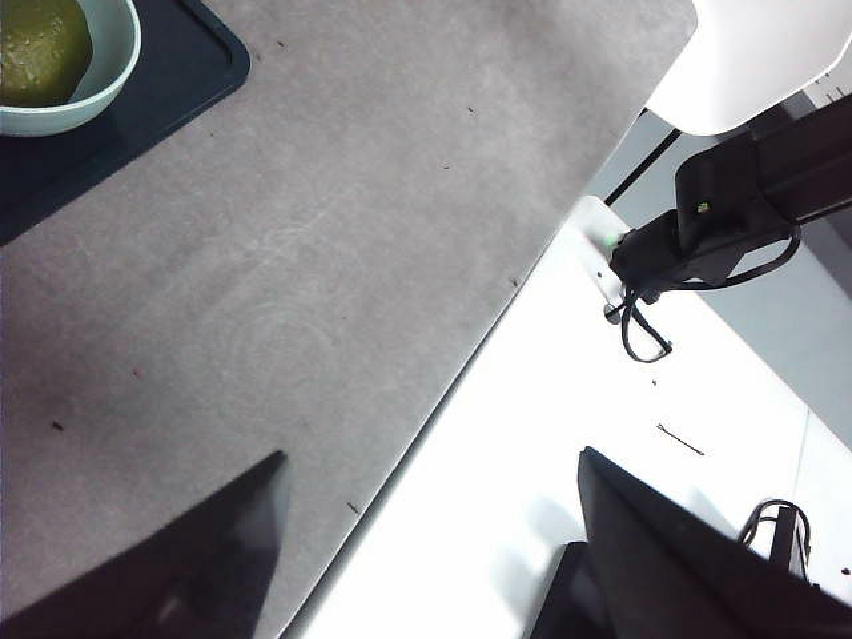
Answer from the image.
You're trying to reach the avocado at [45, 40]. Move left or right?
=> Left
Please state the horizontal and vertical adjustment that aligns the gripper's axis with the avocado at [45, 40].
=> Left: 19.6 cm and up: 9.6 cm
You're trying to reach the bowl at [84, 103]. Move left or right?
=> Left
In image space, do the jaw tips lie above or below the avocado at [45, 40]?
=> Below
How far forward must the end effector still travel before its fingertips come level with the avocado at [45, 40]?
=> Roughly 22.6 cm
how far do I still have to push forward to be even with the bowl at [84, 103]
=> Roughly 21.5 cm
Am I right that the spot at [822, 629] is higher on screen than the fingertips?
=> No
